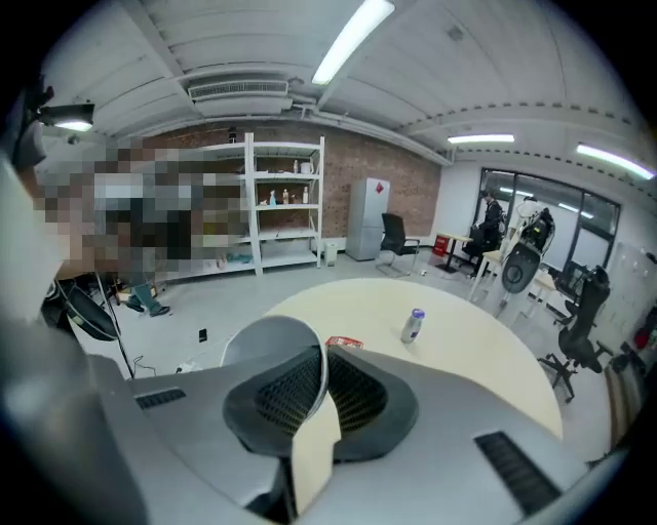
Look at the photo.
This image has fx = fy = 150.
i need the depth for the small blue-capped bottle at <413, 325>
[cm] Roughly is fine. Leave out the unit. 38
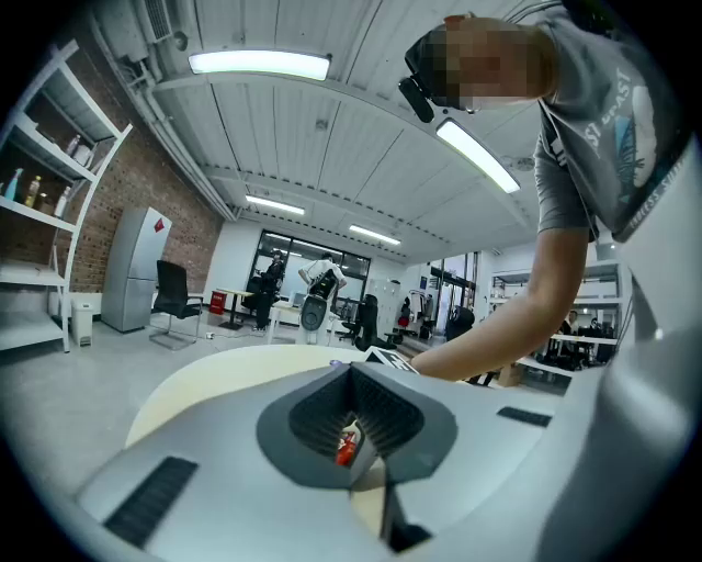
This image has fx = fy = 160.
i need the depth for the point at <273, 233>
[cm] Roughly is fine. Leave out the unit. 457
